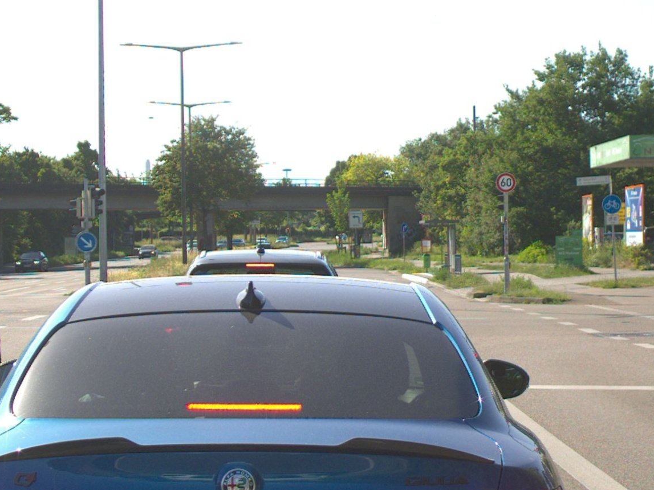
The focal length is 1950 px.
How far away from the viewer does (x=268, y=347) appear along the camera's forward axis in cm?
510

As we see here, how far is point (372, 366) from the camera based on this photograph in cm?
494

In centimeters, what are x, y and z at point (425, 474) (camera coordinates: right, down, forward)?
(23, 53, 454)

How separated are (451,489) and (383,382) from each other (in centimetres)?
58

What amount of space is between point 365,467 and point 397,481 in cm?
8

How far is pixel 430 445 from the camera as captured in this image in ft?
16.1

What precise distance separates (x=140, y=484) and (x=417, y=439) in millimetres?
755

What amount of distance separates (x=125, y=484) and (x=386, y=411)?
31.2 inches

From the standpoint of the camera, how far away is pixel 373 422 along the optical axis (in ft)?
15.4

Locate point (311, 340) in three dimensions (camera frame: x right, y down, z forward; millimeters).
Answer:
(-42, 248, 5104)

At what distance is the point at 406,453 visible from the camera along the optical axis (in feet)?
15.8

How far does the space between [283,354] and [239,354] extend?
0.11 m

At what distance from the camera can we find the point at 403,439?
16.0 feet

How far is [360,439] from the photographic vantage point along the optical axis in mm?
4855

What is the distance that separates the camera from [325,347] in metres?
5.17

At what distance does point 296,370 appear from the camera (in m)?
4.72

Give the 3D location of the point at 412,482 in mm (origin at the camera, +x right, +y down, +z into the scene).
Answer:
(199, 551, 4558)
